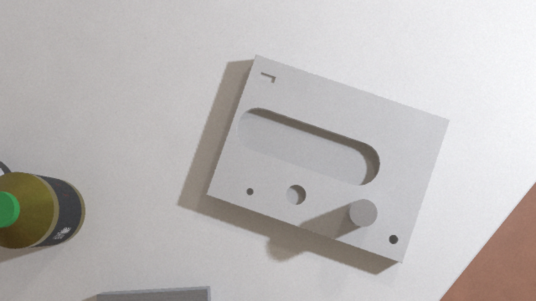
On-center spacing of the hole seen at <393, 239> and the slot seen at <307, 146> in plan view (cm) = 12.2
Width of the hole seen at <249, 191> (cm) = 0.7
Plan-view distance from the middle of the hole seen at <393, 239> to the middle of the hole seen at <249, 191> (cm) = 14.6
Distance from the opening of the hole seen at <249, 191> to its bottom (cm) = 0.6
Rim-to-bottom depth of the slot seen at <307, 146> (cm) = 1.2
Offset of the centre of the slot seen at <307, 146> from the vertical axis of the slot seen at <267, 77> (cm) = 7.9
